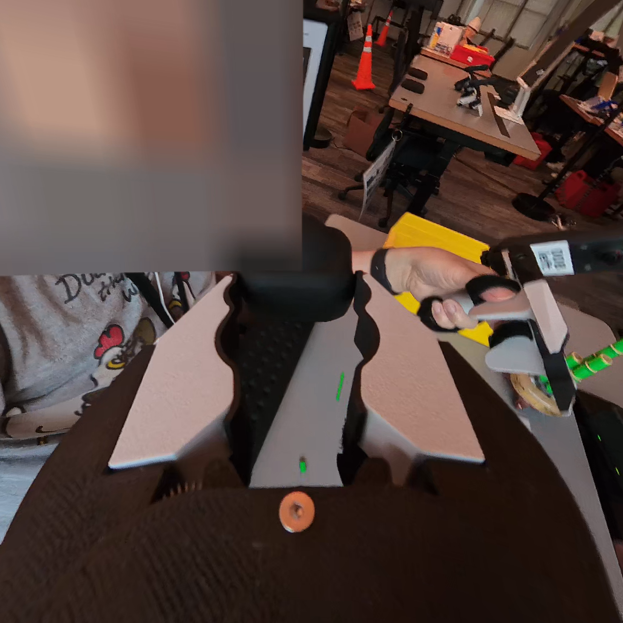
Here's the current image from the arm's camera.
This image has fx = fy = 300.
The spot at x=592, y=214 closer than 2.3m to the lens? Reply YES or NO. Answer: NO.
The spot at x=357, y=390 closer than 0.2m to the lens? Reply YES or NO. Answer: YES.
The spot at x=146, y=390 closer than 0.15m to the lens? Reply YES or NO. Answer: YES.
